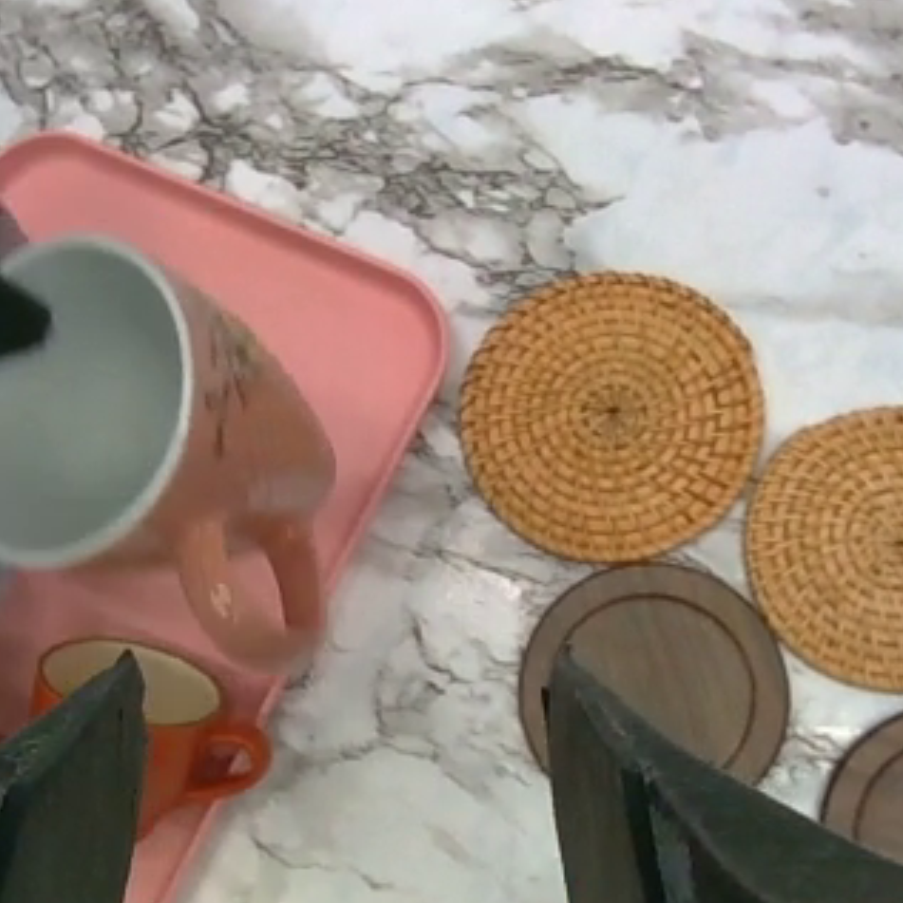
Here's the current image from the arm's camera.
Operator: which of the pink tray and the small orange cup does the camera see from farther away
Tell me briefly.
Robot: The pink tray is the farther one.
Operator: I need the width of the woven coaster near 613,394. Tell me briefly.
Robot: About 106 mm across.
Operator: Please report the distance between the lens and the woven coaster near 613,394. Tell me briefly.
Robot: That's 401 mm.
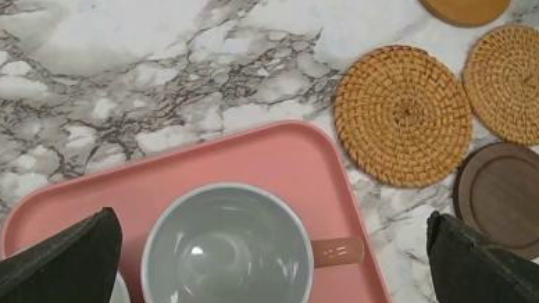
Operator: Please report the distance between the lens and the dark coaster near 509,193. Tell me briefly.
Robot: That's 403 mm.
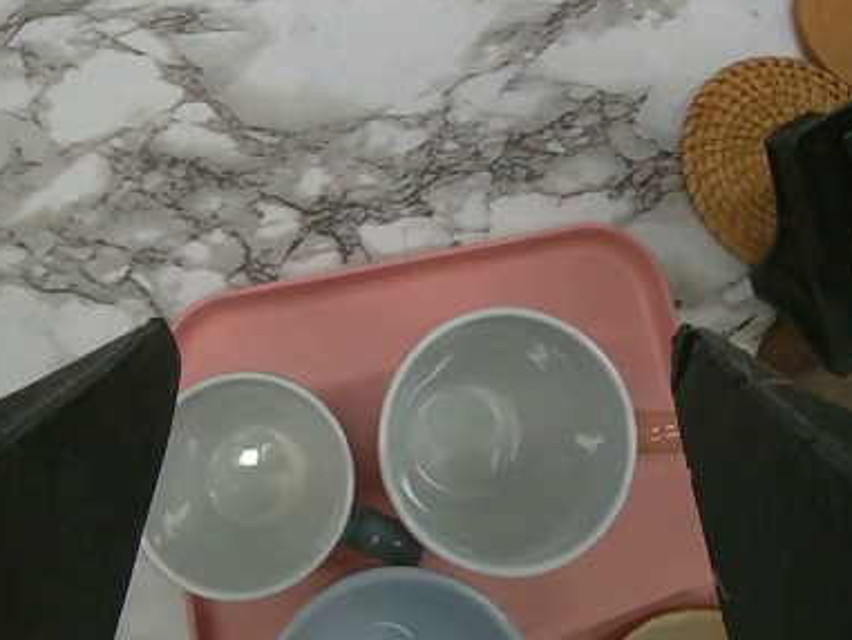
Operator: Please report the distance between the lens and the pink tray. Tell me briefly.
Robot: That's 370 mm.
